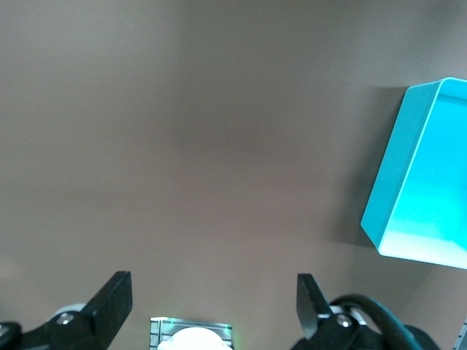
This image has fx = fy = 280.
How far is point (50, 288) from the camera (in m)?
0.646
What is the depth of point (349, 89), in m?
0.534
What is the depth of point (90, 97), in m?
0.528
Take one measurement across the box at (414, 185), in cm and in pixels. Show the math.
Actual size ≈ 32.1 cm
Edges: (414, 86), (414, 259)
Apparent size = 259 - 86 = 173 px
